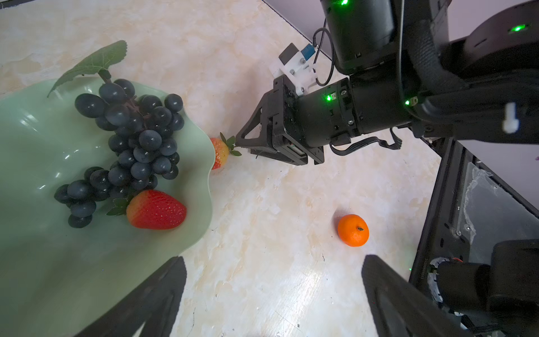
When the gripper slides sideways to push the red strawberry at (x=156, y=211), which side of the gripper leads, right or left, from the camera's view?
Left.
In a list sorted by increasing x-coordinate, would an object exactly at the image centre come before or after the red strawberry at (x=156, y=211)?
After.
